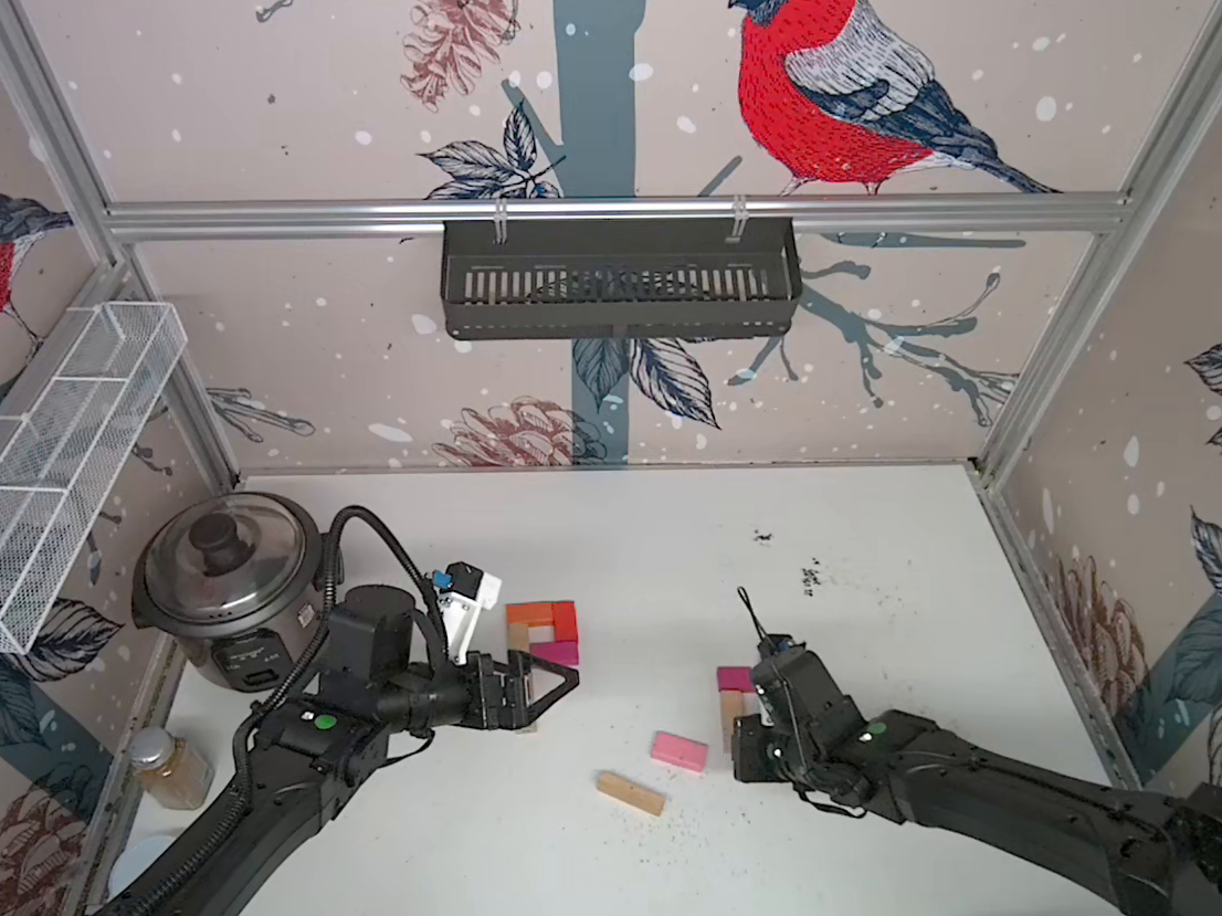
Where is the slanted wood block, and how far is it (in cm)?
(614, 787), 90.7 cm
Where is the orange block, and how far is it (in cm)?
(530, 614), 105.8 cm
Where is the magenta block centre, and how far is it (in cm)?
(567, 654), 101.5 cm
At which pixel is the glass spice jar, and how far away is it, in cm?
(170, 770), 84.4 cm
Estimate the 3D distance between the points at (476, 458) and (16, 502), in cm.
64.3
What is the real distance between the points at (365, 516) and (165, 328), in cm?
41.7
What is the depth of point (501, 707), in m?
0.695
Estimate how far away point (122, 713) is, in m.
1.023
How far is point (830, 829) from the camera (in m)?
0.890
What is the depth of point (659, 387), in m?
1.183
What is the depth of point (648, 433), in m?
1.232
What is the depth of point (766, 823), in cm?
89.7
